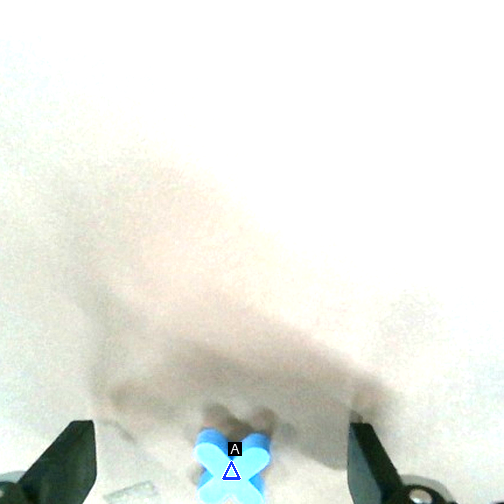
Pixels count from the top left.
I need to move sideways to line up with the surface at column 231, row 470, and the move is five millimetres right.
